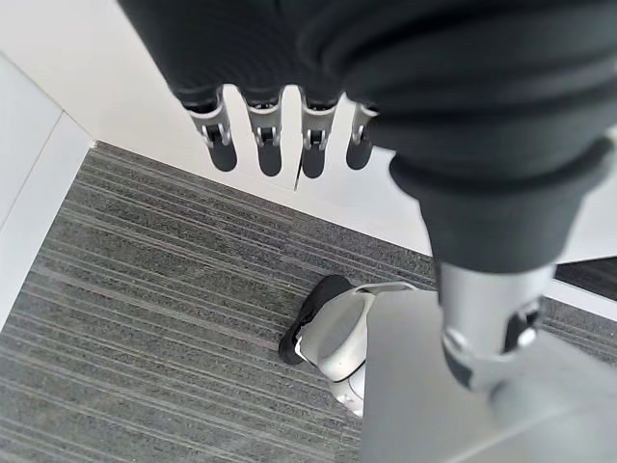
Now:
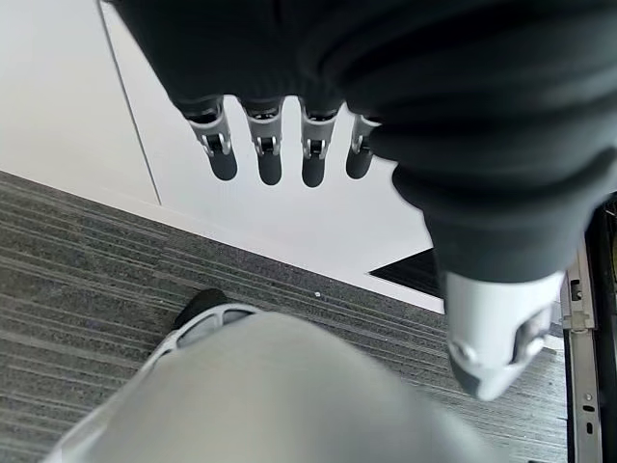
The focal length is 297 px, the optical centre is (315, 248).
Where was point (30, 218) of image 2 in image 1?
[174, 202]
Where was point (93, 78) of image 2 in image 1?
hidden
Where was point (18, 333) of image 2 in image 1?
[171, 308]
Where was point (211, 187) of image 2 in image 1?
[368, 174]
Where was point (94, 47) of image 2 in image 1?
hidden
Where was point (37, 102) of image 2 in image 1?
hidden
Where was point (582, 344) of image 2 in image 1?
out of view
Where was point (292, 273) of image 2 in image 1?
[420, 261]
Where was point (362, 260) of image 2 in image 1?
hidden
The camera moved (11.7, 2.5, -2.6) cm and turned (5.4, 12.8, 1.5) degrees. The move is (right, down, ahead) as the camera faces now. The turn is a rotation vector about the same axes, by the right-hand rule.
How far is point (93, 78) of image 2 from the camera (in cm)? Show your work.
In image 1: hidden, so can't triangulate
Depth ~ 25.1 cm
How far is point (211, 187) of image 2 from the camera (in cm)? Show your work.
In image 1: (368, 174)
Lens distortion: small
Without the rotation = (368, 174) rotated by (-5.4, -12.8, -1.5) degrees = (299, 204)
Parallax in x = 299 - 211 = 88 px
Pixels from centre = 299 - 315 = -16 px
Depth = (focal length * move right - pixels from centre * move ahead) / parallax = (297 * 11.7 - (-16) * (-2.6)) / 88 = (3474.9 - 41.6) / 88 = 3433.3 / 88 = 39.0 cm
